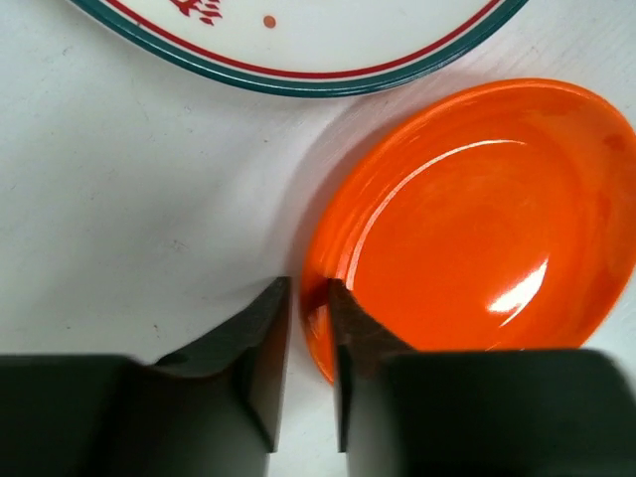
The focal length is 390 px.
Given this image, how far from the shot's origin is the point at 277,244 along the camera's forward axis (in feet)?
0.464

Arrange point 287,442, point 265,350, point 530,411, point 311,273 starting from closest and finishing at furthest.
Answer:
point 530,411, point 265,350, point 311,273, point 287,442

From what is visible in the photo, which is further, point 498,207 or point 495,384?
point 498,207

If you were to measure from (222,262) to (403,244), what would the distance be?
0.070m

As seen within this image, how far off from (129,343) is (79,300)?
0.078 feet

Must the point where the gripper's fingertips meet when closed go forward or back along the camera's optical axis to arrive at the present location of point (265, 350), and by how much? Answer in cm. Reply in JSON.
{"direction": "back", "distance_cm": 5.6}

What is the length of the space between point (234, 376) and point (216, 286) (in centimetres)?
8.1

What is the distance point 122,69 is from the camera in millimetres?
105

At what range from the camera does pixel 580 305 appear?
0.622 ft

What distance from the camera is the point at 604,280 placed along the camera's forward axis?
0.185 metres

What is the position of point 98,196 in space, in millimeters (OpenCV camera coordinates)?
(-67, -14, 116)

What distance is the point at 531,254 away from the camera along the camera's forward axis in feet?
0.571

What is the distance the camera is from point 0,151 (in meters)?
0.104

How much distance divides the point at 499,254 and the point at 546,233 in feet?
0.080

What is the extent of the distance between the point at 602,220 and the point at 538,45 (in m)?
0.086

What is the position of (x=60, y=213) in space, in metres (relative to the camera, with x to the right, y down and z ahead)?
(-0.078, -0.009, 0.115)

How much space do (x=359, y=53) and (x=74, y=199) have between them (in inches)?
3.72

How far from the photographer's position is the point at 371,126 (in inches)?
5.25

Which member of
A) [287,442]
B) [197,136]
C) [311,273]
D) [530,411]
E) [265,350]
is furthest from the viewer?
[287,442]

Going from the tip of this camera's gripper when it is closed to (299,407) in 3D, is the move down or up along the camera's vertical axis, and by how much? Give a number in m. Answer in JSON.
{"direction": "down", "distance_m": 0.060}

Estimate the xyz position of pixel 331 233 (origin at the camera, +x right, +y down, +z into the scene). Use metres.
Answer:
(0.004, -0.004, 0.141)

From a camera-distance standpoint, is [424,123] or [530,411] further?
[424,123]

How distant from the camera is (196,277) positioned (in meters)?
0.137

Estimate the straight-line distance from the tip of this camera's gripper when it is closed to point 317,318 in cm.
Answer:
1.4

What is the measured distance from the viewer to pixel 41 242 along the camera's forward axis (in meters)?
0.117

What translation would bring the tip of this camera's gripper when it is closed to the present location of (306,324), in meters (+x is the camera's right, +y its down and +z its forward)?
(0.000, 0.015, 0.004)
